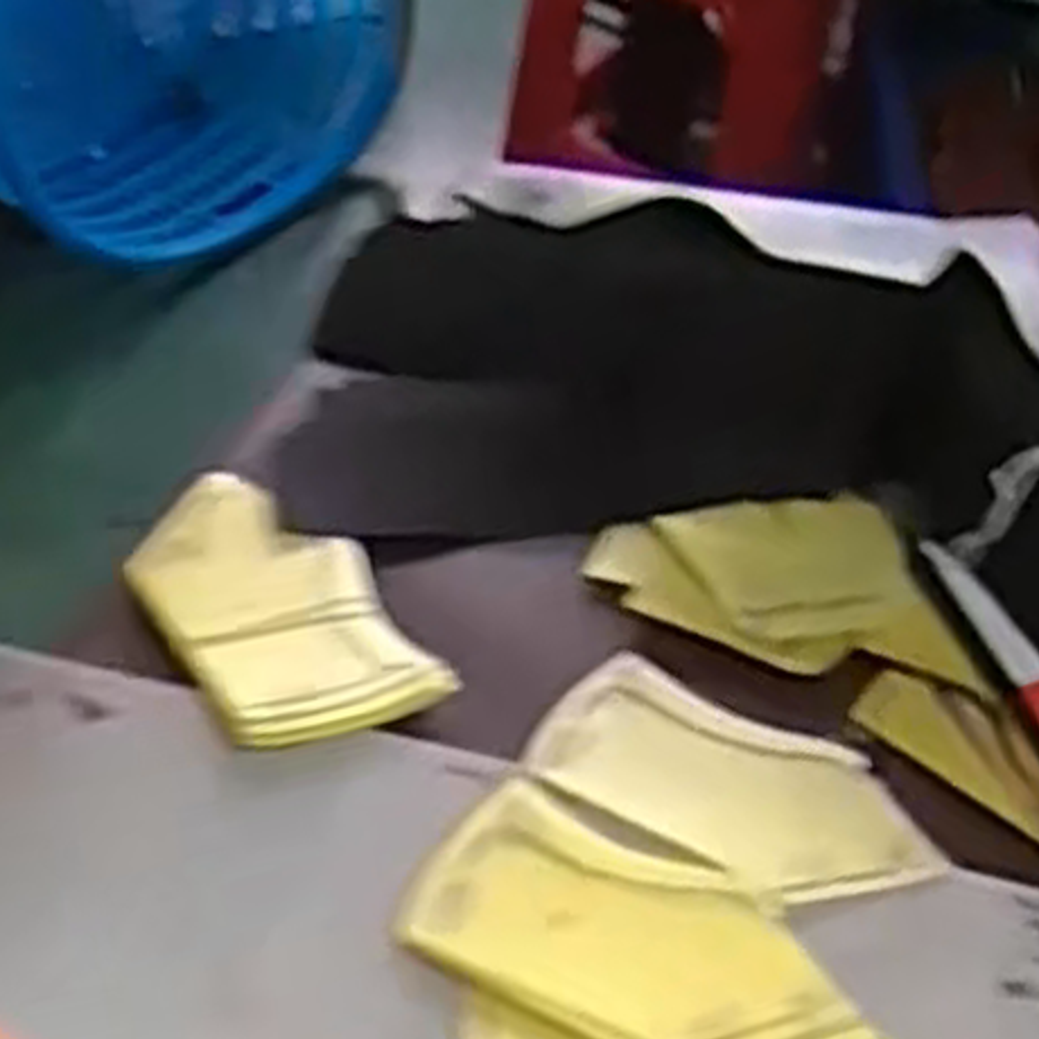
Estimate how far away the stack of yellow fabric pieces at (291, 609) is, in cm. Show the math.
Edge pixels: (203, 474), (388, 724)
Actual size ≈ 11.8 cm
Size in the image = sqrt((388 - 203)^2 + (724 - 474)^2) = 311 px
Focal length ≈ 1820 px
Distance from the camera = focal length * actual size / size in the image = 1820 * 11.8 / 311 = 69.1 cm
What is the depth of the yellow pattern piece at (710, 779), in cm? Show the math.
Edge pixels: (568, 693), (939, 878)
Actual size ≈ 14.6 cm
Size in the image = sqrt((939 - 568)^2 + (878 - 693)^2) = 415 px
Distance from the camera = focal length * actual size / size in the image = 1820 * 14.6 / 415 = 64.0 cm
